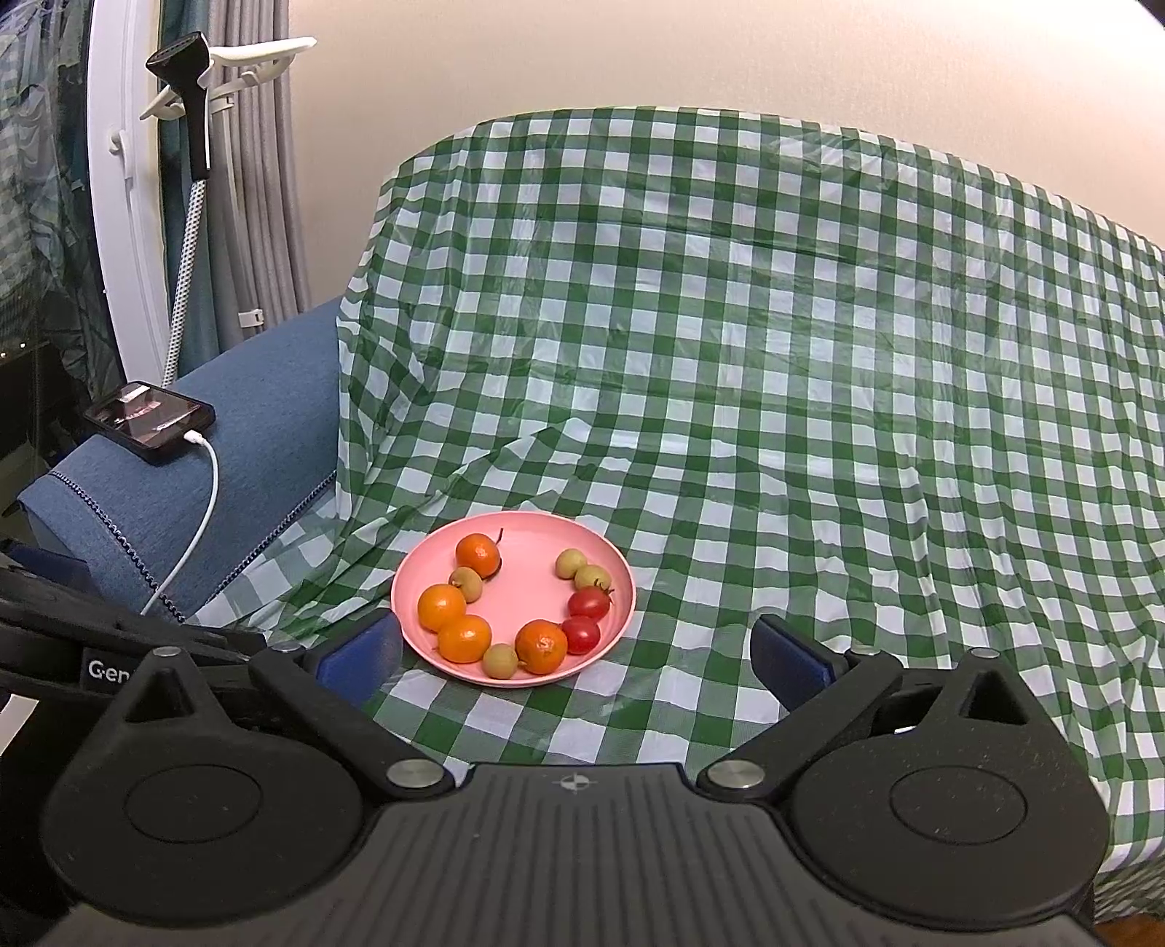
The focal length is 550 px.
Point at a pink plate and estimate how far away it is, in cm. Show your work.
Location: (523, 593)
Edge pixels: (391, 599), (634, 599)
Apparent span = 634 − 391 = 243 px
Real span ≈ 19.5 cm
Depth = focal length × real span ÷ apparent span = 550 × 19.5 ÷ 243 = 44.1 cm
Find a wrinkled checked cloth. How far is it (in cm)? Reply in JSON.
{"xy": [851, 382], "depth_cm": 64.6}
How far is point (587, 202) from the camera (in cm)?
67.9
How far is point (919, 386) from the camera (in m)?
0.619
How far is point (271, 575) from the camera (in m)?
0.401
